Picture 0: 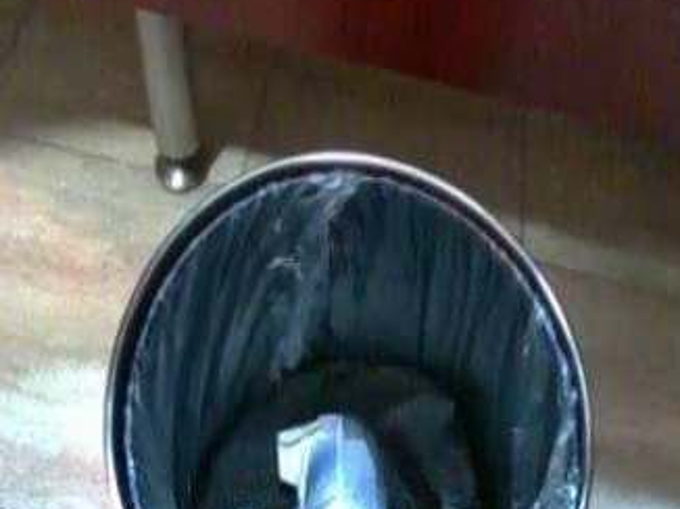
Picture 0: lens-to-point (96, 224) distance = 27.9 inches.
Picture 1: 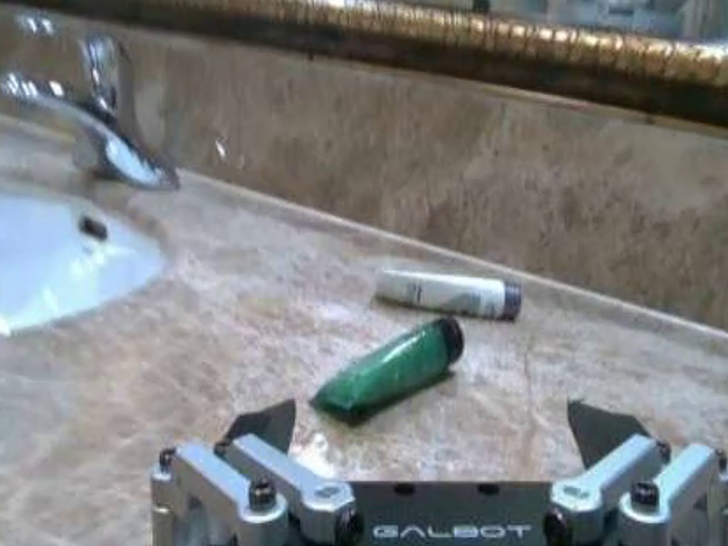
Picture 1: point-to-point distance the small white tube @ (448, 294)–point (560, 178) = 6.2 inches.
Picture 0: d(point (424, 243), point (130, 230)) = 16.9 inches.
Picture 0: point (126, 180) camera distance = 29.0 inches.
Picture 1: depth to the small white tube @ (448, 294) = 17.4 inches.
